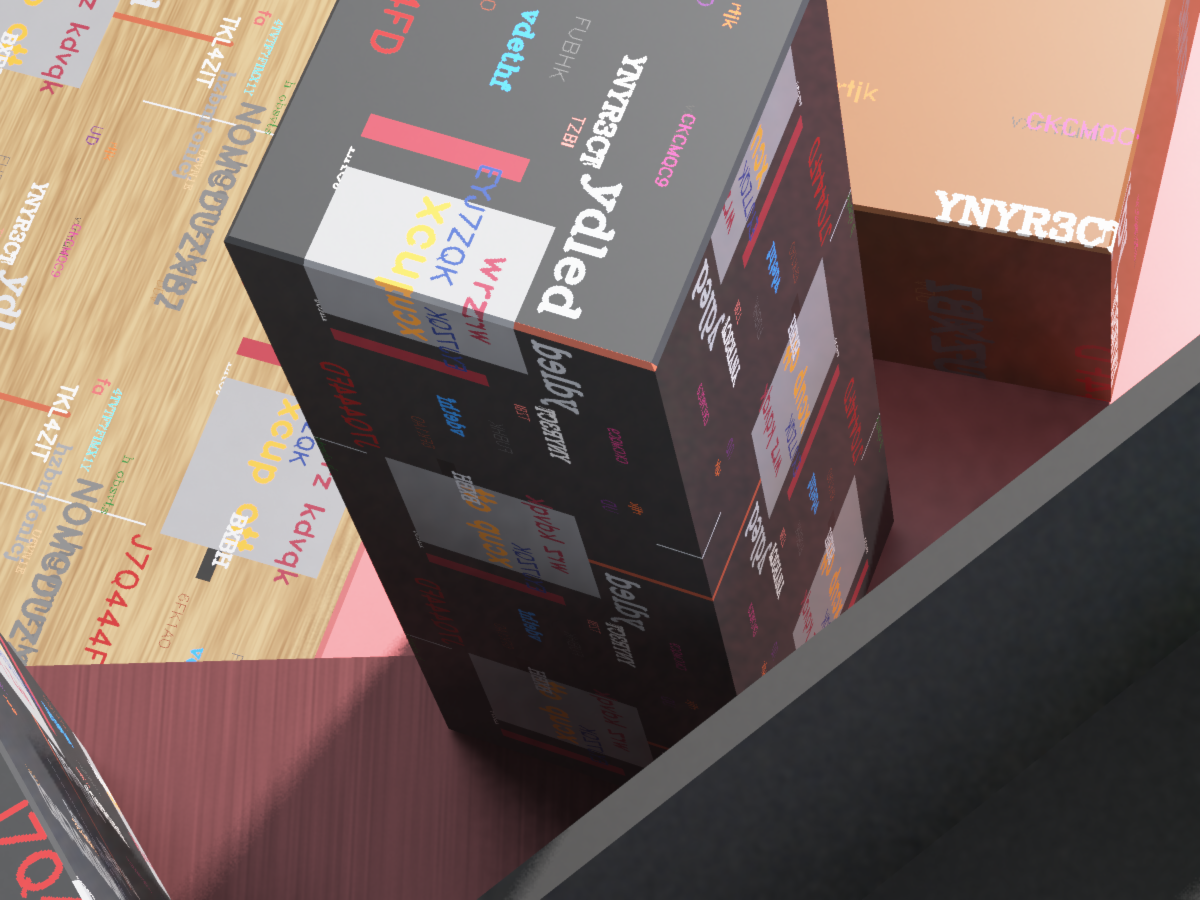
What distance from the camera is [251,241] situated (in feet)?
1.789

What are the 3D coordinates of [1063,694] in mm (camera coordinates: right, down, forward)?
(86, 45, 695)

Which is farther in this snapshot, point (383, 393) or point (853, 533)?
point (853, 533)

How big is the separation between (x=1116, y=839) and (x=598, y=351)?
219 mm

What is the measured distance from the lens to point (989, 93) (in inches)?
27.77

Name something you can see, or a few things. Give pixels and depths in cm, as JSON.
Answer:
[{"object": "box", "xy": [580, 348], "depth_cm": 53.2}]

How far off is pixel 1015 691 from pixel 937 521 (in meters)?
0.074

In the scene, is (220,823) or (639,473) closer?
(639,473)

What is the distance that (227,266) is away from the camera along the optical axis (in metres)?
1.841

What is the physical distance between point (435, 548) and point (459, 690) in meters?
0.076

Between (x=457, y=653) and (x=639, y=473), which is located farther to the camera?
(x=457, y=653)

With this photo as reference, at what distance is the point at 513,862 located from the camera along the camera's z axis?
723mm

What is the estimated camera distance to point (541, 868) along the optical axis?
1.951 ft

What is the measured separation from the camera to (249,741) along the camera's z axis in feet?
2.427

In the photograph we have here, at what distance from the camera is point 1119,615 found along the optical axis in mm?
681

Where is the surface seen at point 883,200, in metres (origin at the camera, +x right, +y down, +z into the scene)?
(0.053, -0.047, 0.699)

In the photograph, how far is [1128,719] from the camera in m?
0.716

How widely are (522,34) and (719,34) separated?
29 millimetres
